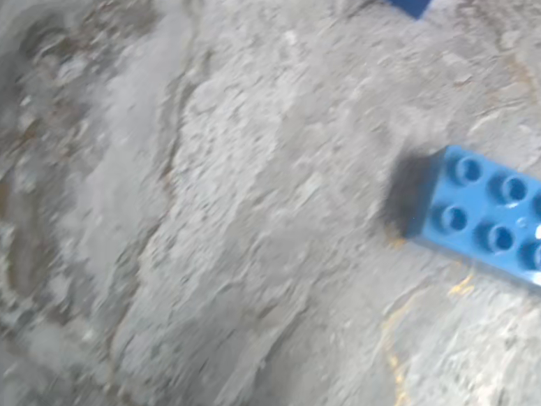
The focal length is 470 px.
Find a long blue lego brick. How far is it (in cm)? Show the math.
Pixel: (488, 216)
Edge pixels: (499, 273), (538, 180)
Span in the image = √((538 − 499)² + (273 − 180)²) = 101 px
Real span ≈ 3.2 cm
Depth = focal length × real span ÷ span in the image = 470 × 3.2 ÷ 101 = 14.9 cm
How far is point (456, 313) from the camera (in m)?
0.167
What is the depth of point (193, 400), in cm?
15.6
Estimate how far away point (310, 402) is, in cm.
15.9
